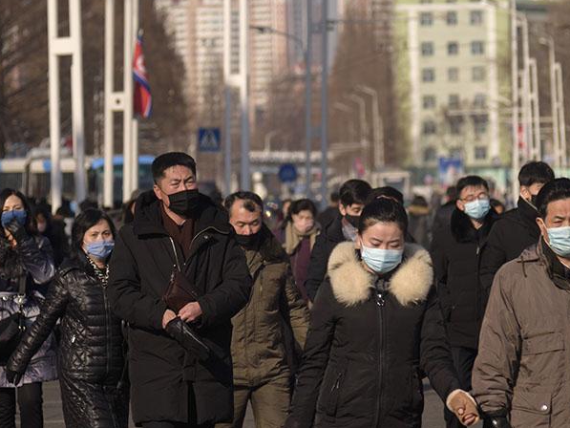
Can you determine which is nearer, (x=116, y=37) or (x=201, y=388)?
(x=201, y=388)

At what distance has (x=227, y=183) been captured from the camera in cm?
3911

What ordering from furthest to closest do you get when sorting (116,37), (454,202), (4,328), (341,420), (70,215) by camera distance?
(116,37), (70,215), (454,202), (4,328), (341,420)

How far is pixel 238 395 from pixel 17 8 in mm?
47627

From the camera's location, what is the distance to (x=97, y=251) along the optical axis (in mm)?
9725

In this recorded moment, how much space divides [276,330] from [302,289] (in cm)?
493

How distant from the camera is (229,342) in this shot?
8.34m

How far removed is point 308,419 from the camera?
22.7 feet

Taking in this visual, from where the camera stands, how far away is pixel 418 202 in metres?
24.7

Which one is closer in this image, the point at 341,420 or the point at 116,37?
the point at 341,420

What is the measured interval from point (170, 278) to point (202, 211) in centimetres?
36

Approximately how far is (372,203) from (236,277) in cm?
139

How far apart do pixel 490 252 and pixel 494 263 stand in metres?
0.07

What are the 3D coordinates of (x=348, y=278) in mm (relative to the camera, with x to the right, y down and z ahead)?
(252, 254, 6923)

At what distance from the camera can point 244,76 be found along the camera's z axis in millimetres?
35729

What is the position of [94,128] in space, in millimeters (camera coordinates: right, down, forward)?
(-7344, -3285, 67791)

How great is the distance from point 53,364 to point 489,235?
9.46ft

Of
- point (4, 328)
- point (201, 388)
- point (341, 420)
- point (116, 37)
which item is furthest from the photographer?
point (116, 37)

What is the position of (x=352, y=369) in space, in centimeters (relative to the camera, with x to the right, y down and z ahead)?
(27, 61, 689)

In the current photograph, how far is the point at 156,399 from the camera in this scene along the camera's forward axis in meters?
8.09

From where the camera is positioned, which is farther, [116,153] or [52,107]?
[116,153]

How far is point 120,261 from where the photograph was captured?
27.2ft

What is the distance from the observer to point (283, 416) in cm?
1010
